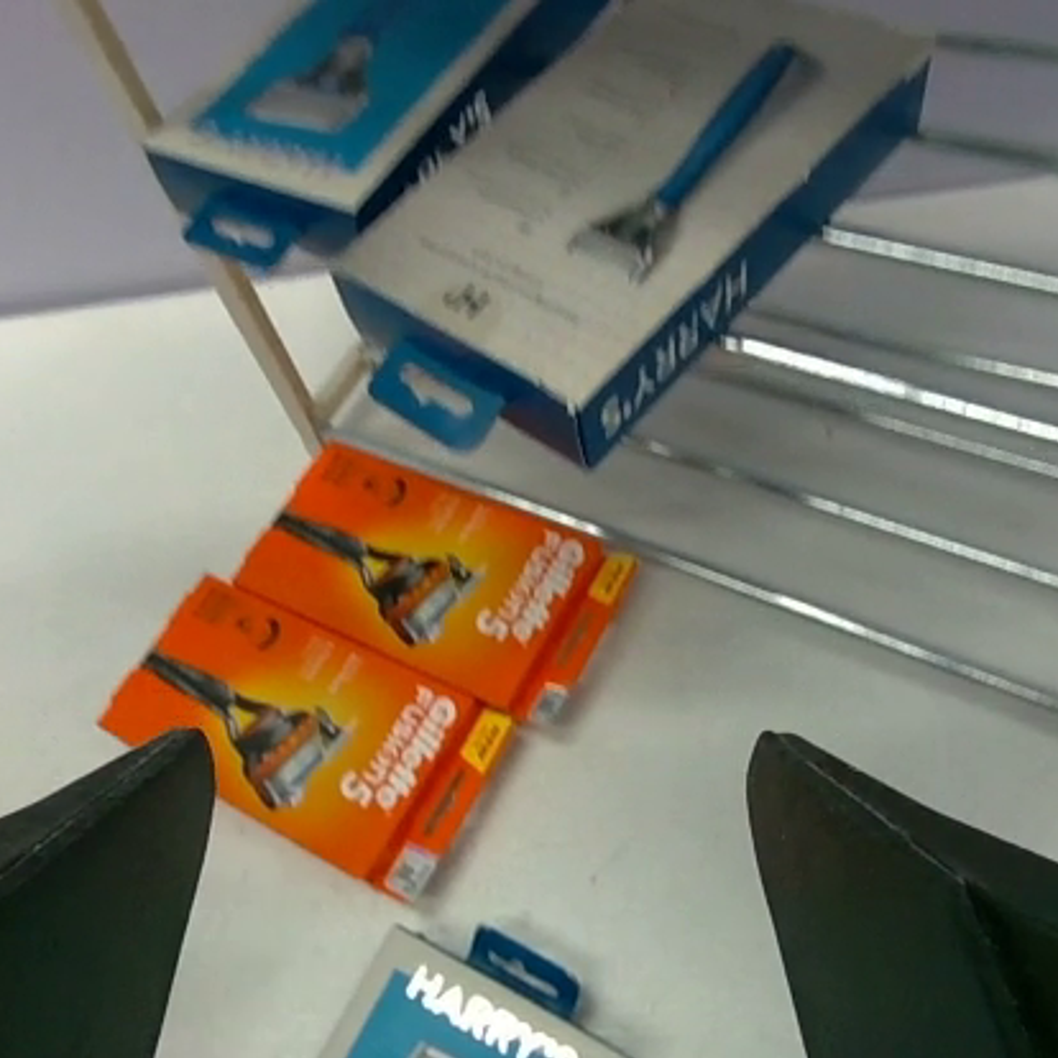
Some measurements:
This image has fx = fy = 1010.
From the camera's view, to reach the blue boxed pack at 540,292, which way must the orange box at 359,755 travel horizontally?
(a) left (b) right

b

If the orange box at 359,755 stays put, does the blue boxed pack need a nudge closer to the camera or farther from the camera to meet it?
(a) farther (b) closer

a

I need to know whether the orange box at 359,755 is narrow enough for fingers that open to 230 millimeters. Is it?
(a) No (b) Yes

b

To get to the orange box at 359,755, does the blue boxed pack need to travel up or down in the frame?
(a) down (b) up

a

